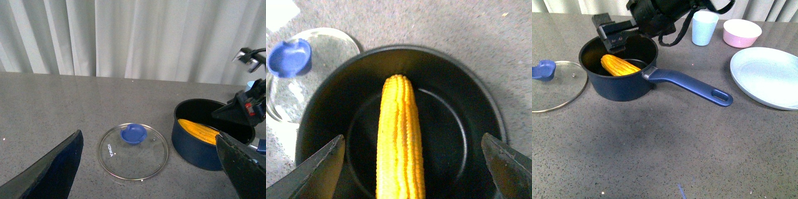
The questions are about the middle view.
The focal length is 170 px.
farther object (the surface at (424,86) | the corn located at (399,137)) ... surface at (424,86)
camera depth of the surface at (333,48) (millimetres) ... 274
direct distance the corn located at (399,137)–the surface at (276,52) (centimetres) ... 19.9
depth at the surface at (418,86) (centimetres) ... 21.9
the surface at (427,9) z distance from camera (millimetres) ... 276
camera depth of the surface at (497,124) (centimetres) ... 12.8
